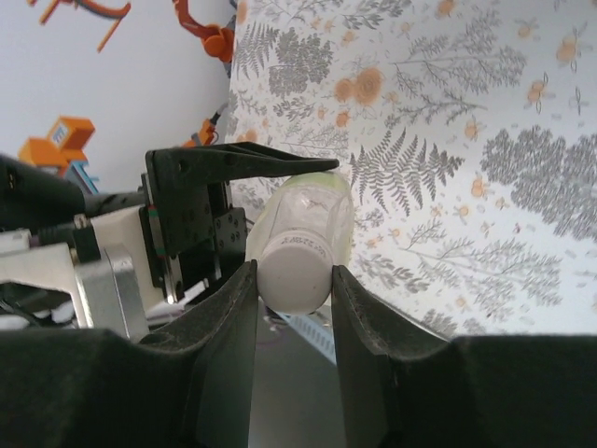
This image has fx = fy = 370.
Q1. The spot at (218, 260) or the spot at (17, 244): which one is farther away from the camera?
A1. spot at (218, 260)

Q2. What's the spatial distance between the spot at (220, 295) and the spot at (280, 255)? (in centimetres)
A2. 4.2

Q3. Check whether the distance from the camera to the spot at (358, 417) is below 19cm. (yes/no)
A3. Yes

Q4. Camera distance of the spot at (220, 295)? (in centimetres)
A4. 10.4

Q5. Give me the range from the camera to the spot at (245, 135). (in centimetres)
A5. 70.0

